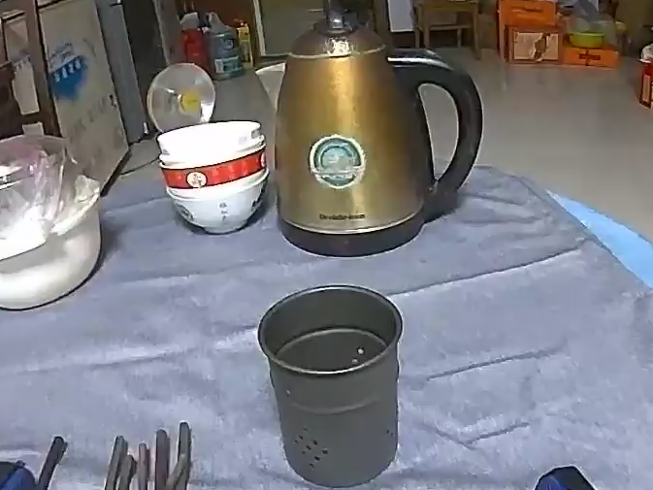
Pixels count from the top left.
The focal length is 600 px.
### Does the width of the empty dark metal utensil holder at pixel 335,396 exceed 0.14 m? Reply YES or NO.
NO

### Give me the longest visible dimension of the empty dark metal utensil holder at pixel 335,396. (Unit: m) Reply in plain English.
I'd guess 0.123 m.

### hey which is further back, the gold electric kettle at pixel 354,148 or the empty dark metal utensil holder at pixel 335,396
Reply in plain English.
The more distant is the gold electric kettle.

